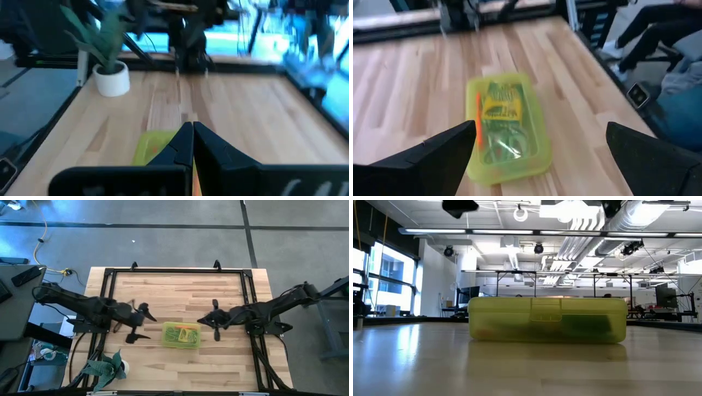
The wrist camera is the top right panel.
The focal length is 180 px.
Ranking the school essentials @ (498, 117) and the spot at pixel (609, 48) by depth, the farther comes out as the spot at pixel (609, 48).
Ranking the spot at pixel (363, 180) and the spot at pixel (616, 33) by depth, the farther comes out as the spot at pixel (616, 33).
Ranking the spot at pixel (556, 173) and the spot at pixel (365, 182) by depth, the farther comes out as the spot at pixel (556, 173).
